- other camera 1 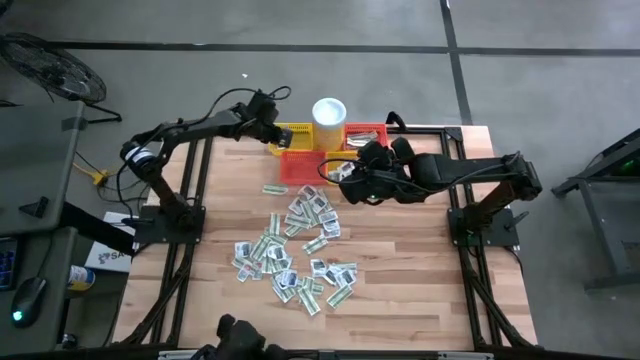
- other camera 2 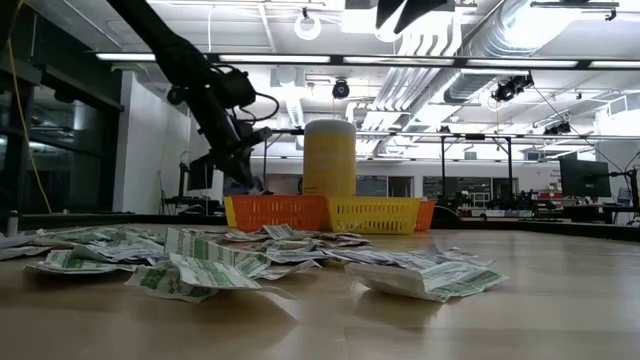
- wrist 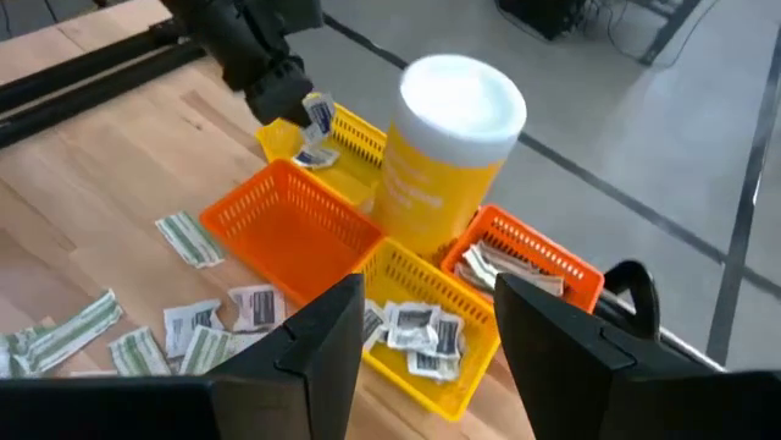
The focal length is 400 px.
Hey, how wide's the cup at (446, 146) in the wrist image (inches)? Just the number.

3.8

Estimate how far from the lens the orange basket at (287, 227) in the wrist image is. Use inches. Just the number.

18.1

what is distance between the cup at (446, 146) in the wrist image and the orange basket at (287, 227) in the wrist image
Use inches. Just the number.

9.5

